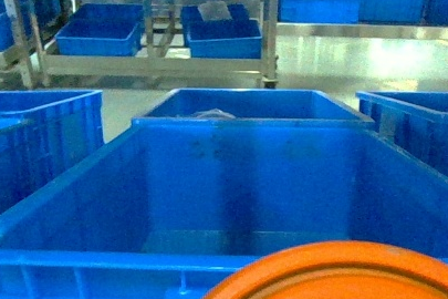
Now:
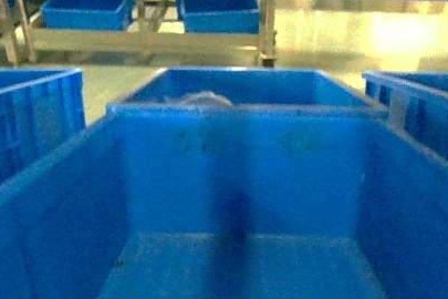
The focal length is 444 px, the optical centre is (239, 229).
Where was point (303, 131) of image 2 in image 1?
[301, 139]
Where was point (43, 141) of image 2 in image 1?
[70, 152]
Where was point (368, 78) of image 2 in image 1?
[361, 96]
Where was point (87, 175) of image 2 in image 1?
[121, 173]
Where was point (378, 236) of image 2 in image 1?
[366, 227]
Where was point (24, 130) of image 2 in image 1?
[55, 142]
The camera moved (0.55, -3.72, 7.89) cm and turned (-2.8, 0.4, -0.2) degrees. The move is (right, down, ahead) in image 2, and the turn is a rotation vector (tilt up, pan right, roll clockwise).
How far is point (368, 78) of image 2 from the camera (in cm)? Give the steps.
In image 1: (361, 96)
Lens distortion: small
Without the rotation = (361, 96) rotated by (2.8, -0.4, 0.2) degrees = (360, 73)
Disparity in x = 360 - 368 = -8 px, too small to triangulate
Depth ~ 92.5 cm
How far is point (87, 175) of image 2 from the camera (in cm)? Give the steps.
In image 1: (121, 173)
Lens distortion: small
Without the rotation = (121, 173) rotated by (2.8, -0.4, 0.2) degrees = (117, 150)
Disparity in x = 117 - 87 = 30 px
Pixels from centre = 117 - 239 = -122 px
Depth = (focal length * move right - pixels from centre * move ahead) / disparity = (444 * 0.55 - (-122) * 7.89) / 30 = (244.2 - (-962.58)) / 30 = 1206.78 / 30 = 40.2 cm
